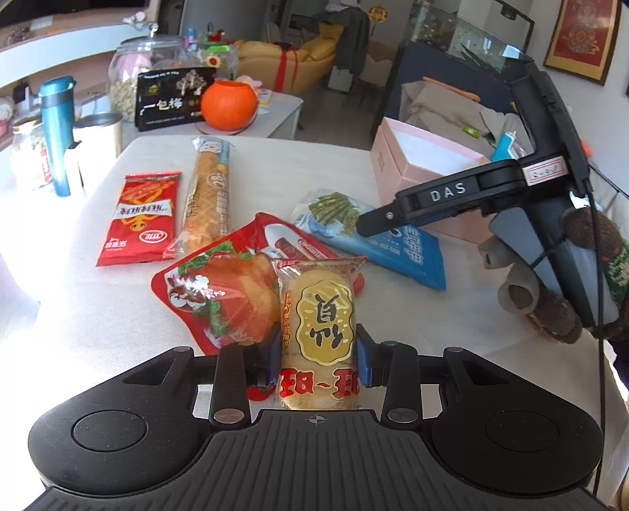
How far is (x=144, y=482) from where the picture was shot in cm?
3.5

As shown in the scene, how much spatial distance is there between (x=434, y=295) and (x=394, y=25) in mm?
5706

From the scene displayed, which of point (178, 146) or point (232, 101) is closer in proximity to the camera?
point (178, 146)

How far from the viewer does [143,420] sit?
5.2 centimetres

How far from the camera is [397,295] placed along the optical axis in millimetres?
228

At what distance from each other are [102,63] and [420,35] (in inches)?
90.98

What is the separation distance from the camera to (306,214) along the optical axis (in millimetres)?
255

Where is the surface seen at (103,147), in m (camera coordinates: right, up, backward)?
(-0.331, 0.174, -0.347)

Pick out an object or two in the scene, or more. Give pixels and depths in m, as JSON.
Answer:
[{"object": "yellow rice-cracker packet", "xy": [317, 313], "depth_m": 0.128}, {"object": "red meat-snack pouch", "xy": [227, 291], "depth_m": 0.168}, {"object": "long biscuit pack", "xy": [207, 196], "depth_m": 0.213}, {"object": "red spicy-strip packet", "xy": [139, 217], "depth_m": 0.212}, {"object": "desk", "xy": [274, 164], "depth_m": 0.349}]

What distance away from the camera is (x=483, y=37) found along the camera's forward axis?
1.457 m

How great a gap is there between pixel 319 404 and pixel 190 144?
1.201 feet

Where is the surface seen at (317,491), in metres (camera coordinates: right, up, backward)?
(0.000, -0.040, -0.039)

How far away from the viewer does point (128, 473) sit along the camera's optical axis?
0.036m

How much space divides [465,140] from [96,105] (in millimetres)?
2302

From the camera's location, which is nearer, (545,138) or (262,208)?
(545,138)

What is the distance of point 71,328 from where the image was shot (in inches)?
5.34

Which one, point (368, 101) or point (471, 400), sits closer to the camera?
point (471, 400)

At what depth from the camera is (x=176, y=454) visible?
0.145 feet
